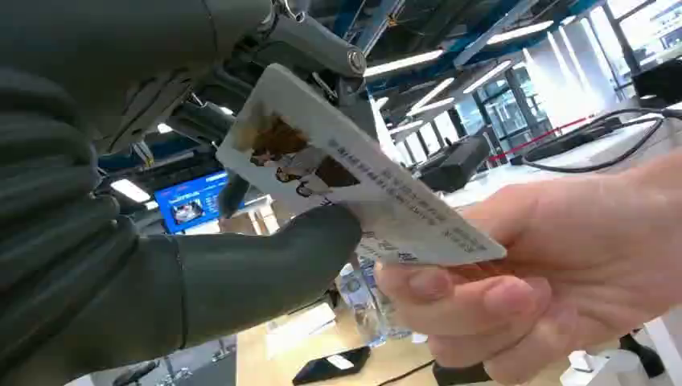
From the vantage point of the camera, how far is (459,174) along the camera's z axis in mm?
469

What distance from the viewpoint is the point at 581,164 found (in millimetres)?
270

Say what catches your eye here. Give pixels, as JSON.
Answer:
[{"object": "card", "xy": [355, 181]}]

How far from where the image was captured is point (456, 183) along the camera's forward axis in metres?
0.477

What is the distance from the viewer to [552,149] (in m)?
0.333

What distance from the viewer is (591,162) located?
271mm
